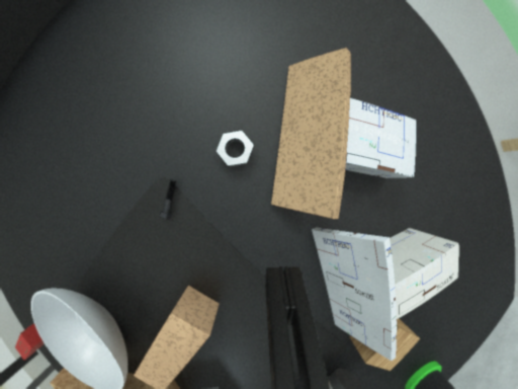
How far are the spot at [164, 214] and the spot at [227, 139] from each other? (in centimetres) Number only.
10

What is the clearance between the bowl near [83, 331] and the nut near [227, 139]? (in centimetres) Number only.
24

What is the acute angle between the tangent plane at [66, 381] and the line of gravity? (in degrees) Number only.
0

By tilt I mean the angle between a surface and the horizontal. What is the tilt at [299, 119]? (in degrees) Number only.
51

